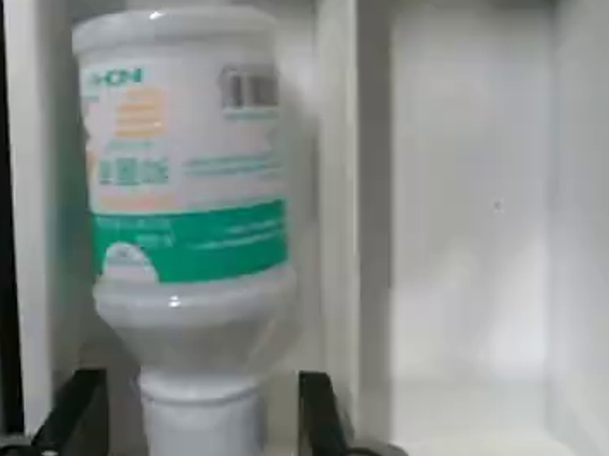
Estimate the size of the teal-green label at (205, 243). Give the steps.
Real span: about 4.0 cm
Opposite edges: (95, 252), (285, 237)
Span in the image = sqrt((285 - 95)^2 + (252 - 237)^2) = 191 px
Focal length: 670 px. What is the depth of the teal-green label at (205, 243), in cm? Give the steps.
Depth = focal length * real span / span in the image = 670 * 4.0 / 191 = 14.0 cm
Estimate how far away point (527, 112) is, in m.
0.179
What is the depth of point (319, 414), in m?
0.125
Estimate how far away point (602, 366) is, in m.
0.160
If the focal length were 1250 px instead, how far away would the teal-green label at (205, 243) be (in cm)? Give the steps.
Depth = focal length * real span / span in the image = 1250 * 4.0 / 191 = 26.2 cm
